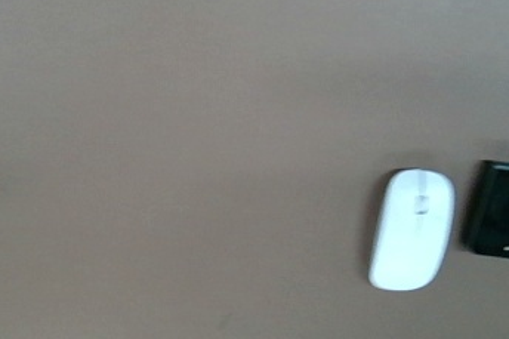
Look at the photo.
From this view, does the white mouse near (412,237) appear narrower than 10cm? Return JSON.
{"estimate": true}
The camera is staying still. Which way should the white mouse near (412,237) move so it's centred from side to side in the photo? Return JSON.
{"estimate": "left"}
